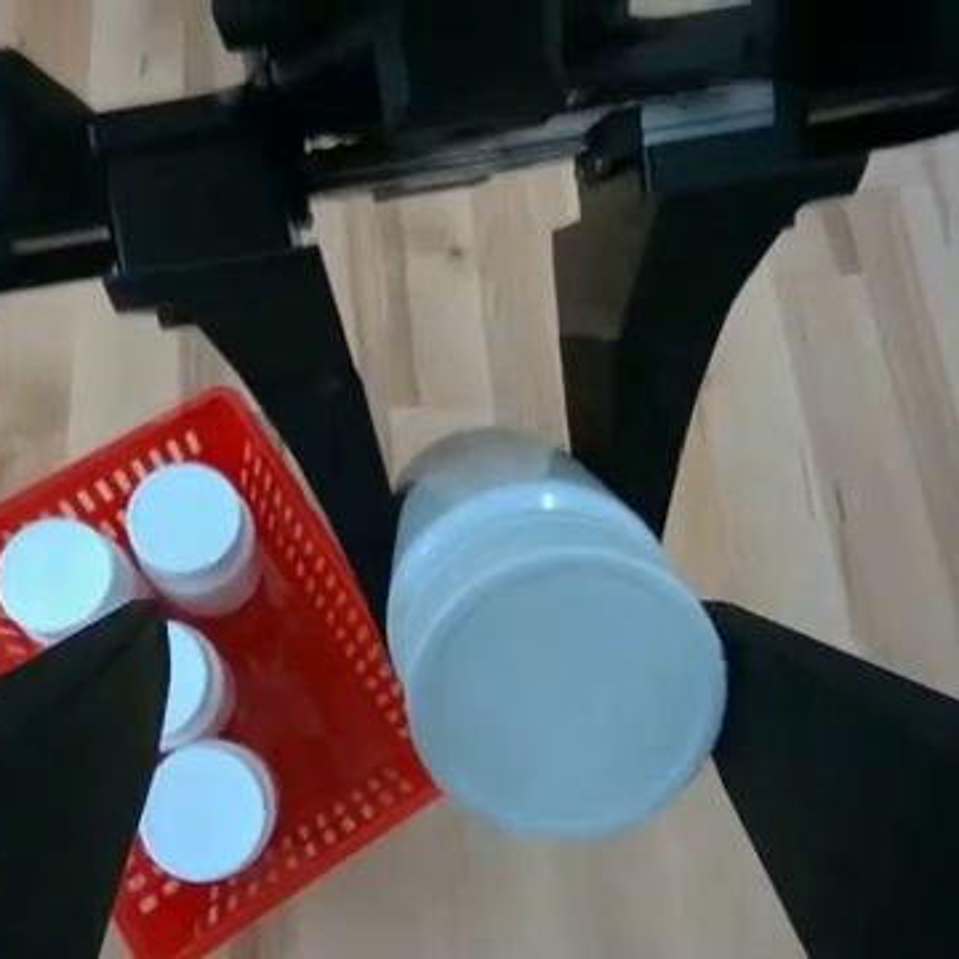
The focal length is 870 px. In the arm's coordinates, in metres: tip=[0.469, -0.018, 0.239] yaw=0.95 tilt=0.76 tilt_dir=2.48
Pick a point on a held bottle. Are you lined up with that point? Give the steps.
Held bottle: pixel (558, 669)
Where the gripper would land, going straight down: (433, 637)
Gap right in the image ≈ 0.012 m
Gap up in the image ≈ -0.008 m
Image right, in the arm's axes = (cos(yaw), sin(yaw)) = (cos(0.95), sin(0.95)) = (0.582, 0.813)
Image up, in the arm's axes = (-sin(yaw), cos(yaw)) = (-0.813, 0.582)
Move = gap right × image right + gap up × image up = 0.012 × (0.582, 0.813) + (-0.008) × (-0.813, 0.582) = (0.013, 0.005) m
Goal = tip + move = (0.469, -0.018) + (0.013, 0.005) = (0.482, -0.013) m
Distance to move = √(0.013² + 0.005²) = 0.014 m
Lined up (within 0.02 m)? 0.014 < 0.02, so yes
